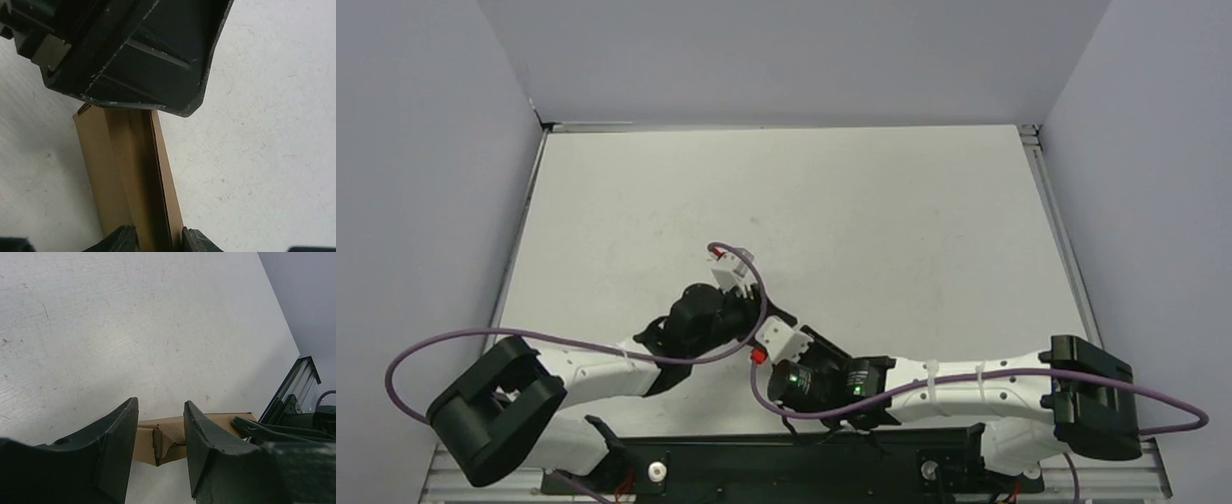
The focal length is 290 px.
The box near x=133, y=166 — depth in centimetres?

About 13.7 centimetres from the camera.

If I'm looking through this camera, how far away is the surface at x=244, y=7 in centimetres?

About 32.9 centimetres.

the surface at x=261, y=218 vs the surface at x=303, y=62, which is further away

The surface at x=303, y=62 is deeper.

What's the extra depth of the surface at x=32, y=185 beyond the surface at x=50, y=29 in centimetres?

The surface at x=32, y=185 sits 12.0 centimetres further back.

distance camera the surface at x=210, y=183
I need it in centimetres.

Roughly 27.0 centimetres from the viewpoint.

